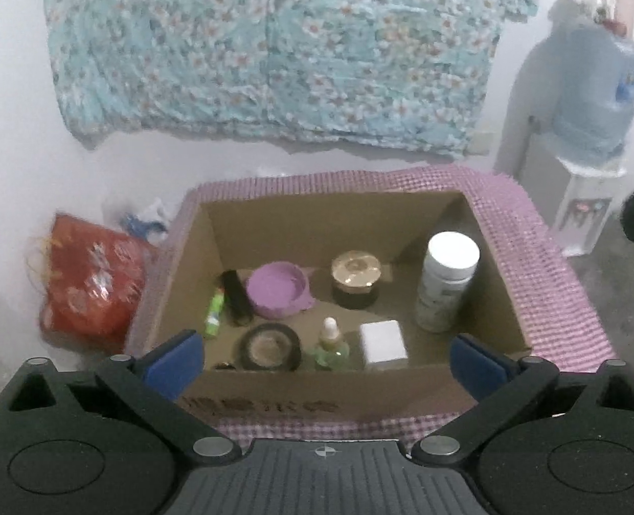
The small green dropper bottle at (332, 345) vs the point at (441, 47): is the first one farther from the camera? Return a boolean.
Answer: False
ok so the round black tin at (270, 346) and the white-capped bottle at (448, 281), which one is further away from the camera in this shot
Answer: round black tin
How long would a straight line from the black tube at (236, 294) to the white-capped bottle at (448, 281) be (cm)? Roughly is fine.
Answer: 23
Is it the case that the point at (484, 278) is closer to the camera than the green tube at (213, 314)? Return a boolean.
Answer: True
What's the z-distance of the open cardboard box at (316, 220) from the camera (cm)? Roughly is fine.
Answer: 43
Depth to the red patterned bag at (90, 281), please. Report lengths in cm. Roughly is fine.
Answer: 73
